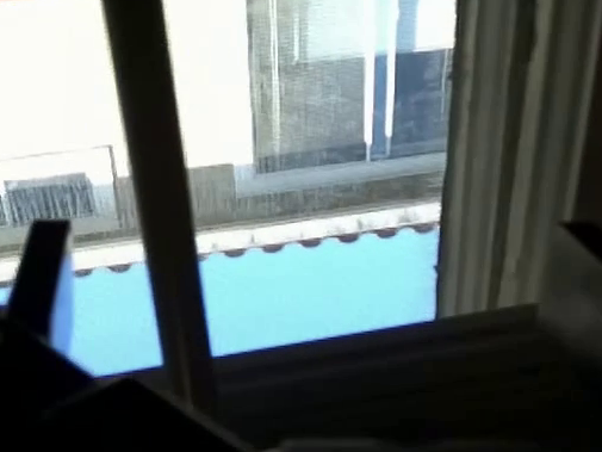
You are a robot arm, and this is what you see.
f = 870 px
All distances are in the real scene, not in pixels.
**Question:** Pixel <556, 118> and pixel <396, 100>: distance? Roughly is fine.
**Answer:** 8 centimeters

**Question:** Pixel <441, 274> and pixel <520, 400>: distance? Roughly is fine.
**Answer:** 13 centimeters

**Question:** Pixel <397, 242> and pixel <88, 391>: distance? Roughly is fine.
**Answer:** 27 centimeters

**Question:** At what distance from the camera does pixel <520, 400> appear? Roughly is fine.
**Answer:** 23 centimeters

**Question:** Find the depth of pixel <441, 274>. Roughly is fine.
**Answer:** 36 centimeters

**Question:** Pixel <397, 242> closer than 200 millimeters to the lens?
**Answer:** no

